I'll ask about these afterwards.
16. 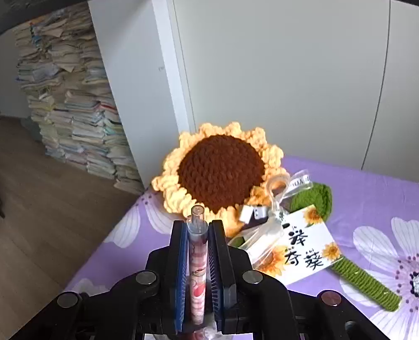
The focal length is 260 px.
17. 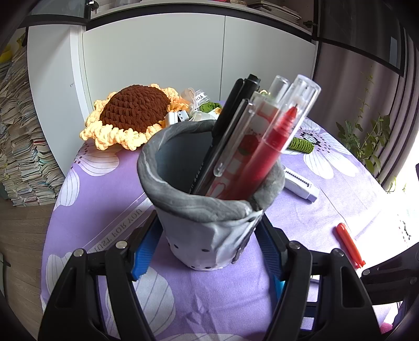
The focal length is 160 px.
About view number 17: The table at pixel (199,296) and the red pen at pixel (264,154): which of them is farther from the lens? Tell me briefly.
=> The table is the farther one.
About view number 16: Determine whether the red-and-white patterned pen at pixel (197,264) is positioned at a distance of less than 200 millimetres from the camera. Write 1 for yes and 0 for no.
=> 1
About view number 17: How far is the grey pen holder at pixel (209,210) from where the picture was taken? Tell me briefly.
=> Estimated at 53 millimetres.
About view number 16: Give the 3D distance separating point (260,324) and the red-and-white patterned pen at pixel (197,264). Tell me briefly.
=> About 61 millimetres.
